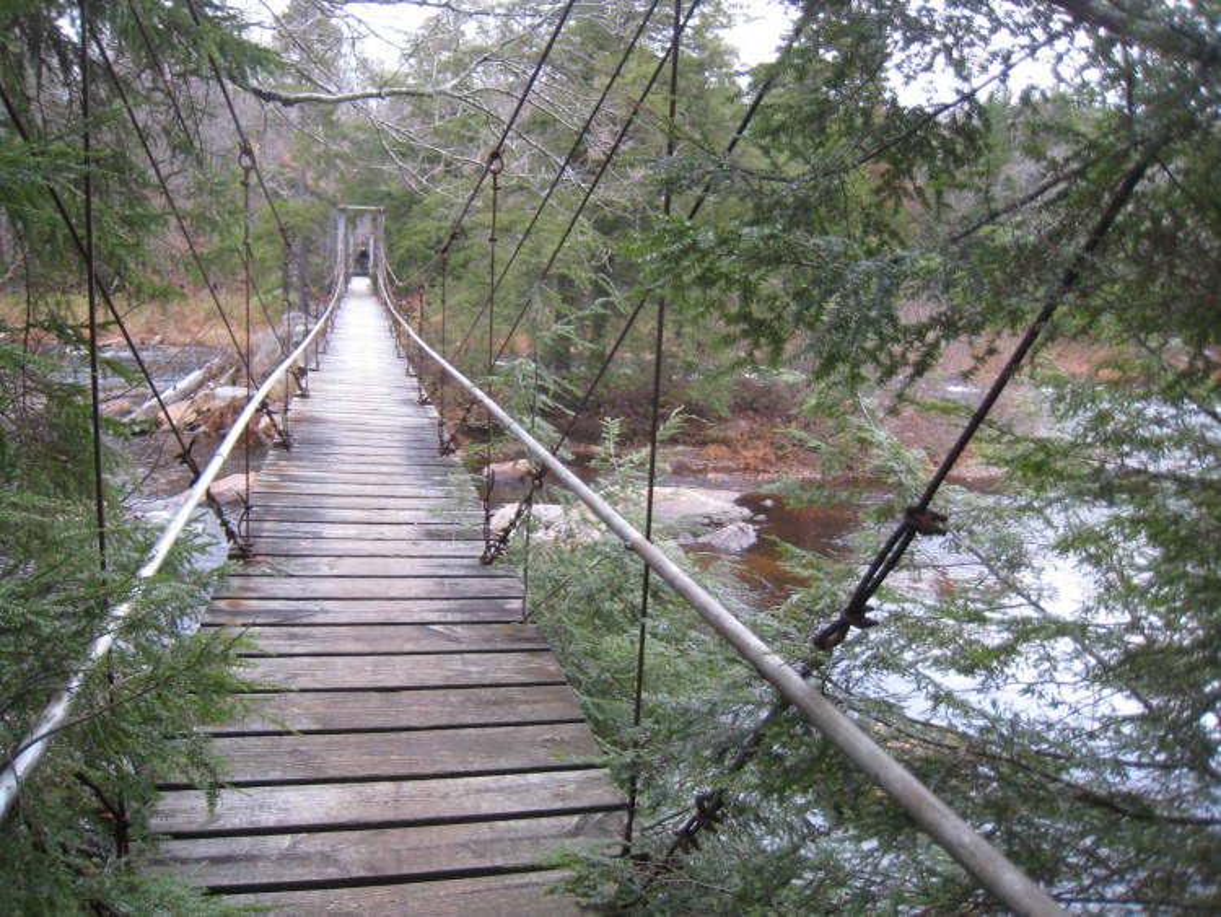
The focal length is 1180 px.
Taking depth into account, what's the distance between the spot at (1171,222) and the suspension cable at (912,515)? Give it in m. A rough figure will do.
I'd say 0.83 metres.
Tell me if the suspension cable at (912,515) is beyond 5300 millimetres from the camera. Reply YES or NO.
NO
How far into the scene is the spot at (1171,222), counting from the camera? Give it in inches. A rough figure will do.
87 inches.
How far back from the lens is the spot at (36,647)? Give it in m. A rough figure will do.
It's roughly 2.70 metres from the lens.
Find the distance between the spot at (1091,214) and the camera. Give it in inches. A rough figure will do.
The camera is 92 inches from the spot at (1091,214).
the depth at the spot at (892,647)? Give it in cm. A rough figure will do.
Close to 293 centimetres.
